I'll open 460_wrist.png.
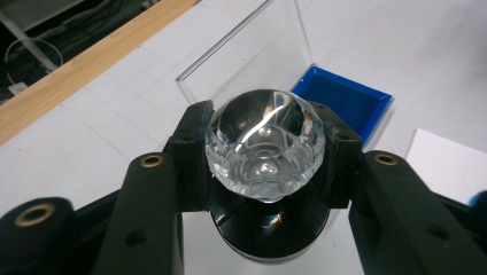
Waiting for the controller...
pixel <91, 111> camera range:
28.1 cm
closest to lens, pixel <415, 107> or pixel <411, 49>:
pixel <415, 107>
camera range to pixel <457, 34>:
28.9 cm
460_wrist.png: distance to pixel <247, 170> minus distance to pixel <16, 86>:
-109.5 cm
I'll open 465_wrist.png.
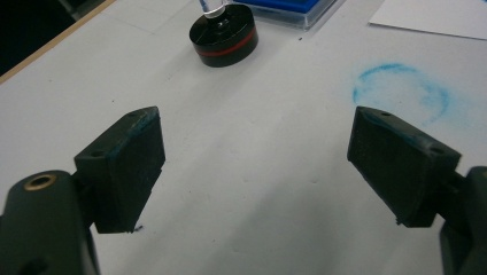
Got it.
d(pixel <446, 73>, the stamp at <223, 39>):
14.0 cm
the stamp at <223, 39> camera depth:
18.1 cm
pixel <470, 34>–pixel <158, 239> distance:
21.3 cm
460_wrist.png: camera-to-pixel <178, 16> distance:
38.9 cm
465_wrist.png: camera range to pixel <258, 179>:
13.5 cm
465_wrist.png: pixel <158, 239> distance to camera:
13.3 cm
